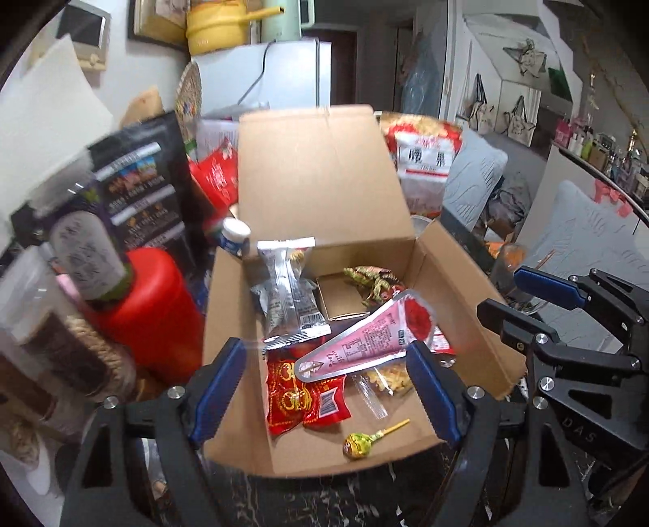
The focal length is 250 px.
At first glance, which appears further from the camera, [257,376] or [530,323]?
[257,376]

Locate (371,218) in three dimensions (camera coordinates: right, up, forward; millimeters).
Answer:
(64, 75, 322)

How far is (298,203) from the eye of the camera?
312 mm

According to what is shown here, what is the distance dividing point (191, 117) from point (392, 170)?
0.49m

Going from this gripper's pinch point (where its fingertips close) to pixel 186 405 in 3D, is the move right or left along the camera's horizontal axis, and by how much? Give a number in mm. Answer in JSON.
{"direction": "left", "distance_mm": 46}

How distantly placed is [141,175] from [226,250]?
0.14 metres

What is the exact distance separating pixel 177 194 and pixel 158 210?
29 millimetres

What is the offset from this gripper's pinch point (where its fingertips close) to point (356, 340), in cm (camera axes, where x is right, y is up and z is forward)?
(3.3, -3.2, 11.4)

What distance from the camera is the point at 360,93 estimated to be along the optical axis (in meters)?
2.85

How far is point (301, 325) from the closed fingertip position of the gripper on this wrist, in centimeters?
12.0

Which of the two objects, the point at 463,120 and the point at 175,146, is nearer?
the point at 175,146

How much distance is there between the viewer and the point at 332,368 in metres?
0.24

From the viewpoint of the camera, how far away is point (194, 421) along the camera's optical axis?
2.43 inches

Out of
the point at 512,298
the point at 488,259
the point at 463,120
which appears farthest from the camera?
the point at 463,120

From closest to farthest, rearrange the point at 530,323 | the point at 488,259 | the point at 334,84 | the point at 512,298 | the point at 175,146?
1. the point at 530,323
2. the point at 175,146
3. the point at 512,298
4. the point at 488,259
5. the point at 334,84

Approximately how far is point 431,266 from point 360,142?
0.708ft

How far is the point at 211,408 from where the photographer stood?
0.07 meters

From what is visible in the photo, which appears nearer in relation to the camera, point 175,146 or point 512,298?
point 175,146

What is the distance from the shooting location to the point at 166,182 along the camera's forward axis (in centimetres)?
22.5

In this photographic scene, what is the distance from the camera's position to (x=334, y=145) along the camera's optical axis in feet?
1.11

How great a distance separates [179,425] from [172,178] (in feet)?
0.88

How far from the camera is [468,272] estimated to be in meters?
0.24

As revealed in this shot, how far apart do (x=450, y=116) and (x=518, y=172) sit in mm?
772

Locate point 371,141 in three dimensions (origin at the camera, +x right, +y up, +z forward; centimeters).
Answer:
(7.6, 21.1, 34.9)

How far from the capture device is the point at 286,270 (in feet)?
0.81

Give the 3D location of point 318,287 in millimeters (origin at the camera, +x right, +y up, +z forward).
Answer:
(-6, -16, 321)

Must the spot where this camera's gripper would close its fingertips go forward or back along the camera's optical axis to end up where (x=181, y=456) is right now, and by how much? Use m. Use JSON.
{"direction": "back", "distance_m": 0.086}
